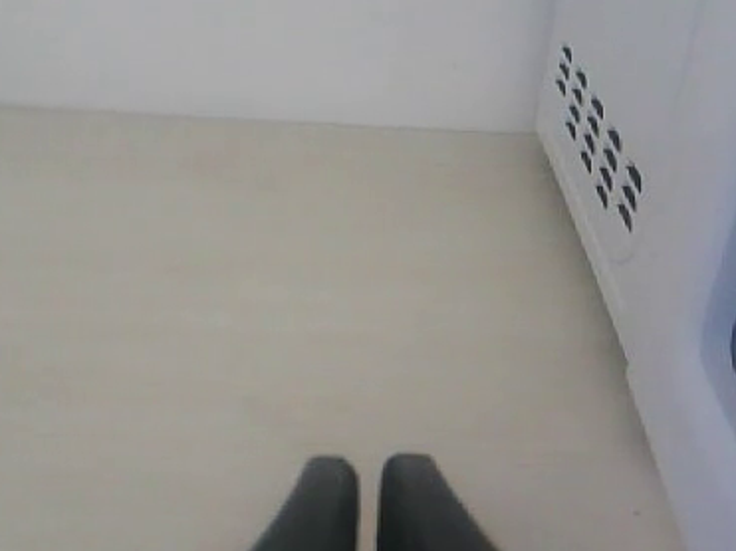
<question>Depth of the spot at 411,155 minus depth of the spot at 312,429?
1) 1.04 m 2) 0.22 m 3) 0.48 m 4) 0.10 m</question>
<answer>2</answer>
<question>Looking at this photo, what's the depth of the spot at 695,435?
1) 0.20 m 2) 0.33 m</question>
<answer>2</answer>
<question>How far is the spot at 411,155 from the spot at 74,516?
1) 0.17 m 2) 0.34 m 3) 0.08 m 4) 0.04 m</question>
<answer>2</answer>
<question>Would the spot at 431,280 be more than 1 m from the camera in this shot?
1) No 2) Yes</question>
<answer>1</answer>
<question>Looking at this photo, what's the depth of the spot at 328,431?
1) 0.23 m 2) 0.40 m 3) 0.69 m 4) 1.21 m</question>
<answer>2</answer>
